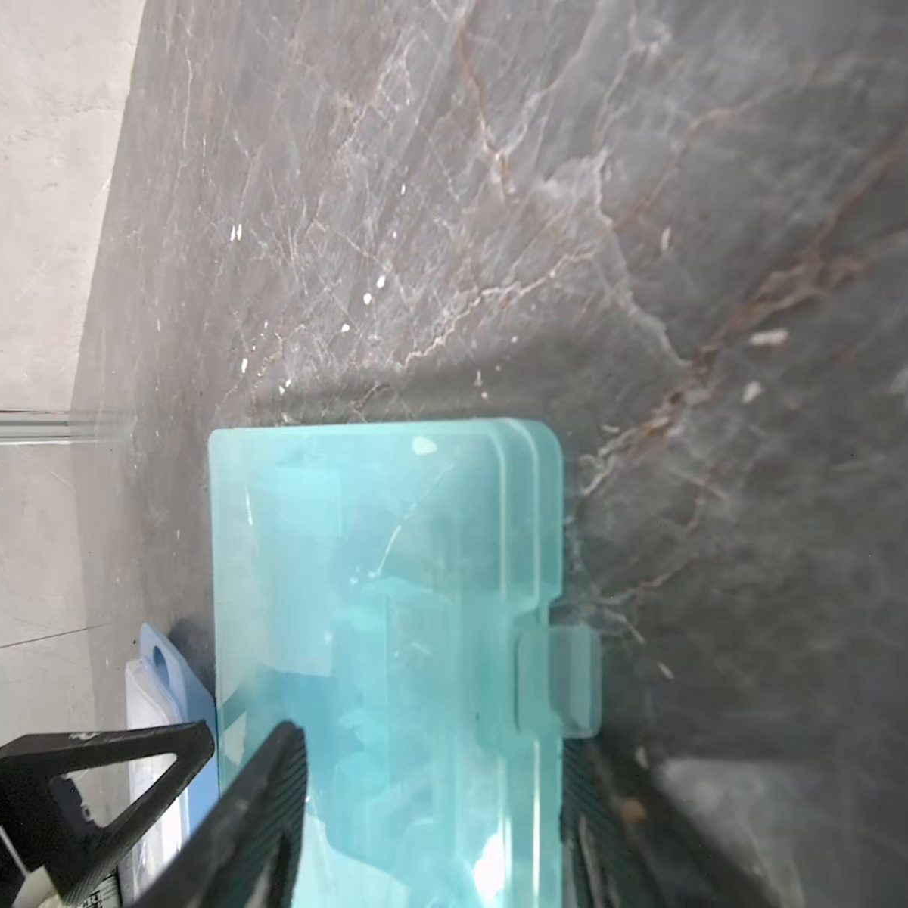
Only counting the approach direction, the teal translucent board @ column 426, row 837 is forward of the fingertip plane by 1.4cm.
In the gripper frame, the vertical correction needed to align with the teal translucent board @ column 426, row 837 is 5.3cm down.
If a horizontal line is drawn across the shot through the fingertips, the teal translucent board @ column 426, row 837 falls below it.
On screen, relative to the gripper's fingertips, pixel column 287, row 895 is lower.
